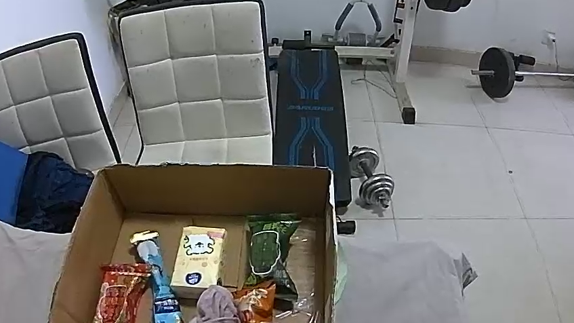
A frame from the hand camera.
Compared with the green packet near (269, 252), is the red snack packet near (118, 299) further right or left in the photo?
left
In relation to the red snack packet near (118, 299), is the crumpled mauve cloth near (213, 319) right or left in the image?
right
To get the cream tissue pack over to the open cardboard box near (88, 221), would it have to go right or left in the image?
left
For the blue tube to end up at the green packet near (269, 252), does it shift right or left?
right
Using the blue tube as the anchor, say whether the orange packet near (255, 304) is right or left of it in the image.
right
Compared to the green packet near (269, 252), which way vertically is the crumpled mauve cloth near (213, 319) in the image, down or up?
down
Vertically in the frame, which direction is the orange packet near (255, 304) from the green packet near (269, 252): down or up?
down
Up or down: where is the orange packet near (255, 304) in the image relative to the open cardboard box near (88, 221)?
down
